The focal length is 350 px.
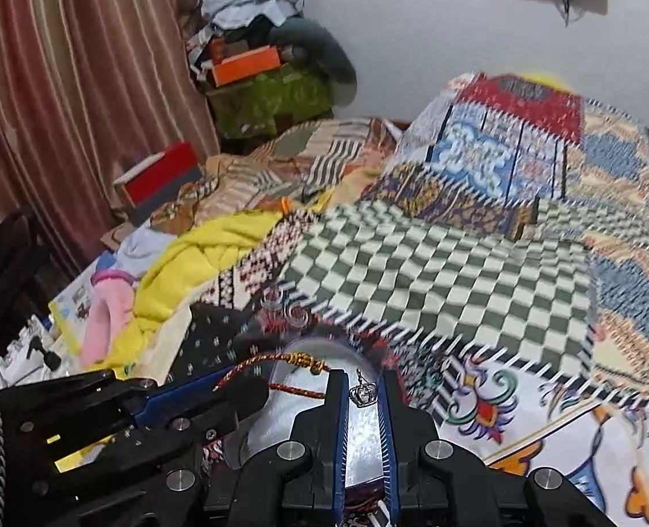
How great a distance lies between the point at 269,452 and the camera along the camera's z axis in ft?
0.24

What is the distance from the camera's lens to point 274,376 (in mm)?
199

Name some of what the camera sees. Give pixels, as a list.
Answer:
- crown pendant (363, 393)

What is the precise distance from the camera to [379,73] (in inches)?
57.33

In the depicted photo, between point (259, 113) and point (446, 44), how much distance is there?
836 mm

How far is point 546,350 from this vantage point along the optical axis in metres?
0.18

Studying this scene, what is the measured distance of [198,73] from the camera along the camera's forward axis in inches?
56.74

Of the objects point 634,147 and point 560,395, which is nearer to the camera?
point 560,395

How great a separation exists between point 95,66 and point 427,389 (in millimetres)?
1837

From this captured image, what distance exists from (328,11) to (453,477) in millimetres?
1790

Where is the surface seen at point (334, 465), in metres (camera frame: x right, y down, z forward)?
(0.002, 0.046, 0.072)

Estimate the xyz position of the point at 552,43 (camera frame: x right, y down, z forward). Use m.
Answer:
(0.796, -0.839, 0.903)

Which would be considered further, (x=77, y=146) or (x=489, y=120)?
(x=77, y=146)

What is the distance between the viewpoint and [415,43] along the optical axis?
1250 millimetres

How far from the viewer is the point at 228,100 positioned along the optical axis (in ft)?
4.82

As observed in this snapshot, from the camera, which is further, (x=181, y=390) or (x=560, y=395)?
(x=560, y=395)

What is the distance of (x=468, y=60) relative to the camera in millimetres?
1172

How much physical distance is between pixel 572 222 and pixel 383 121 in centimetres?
68.6
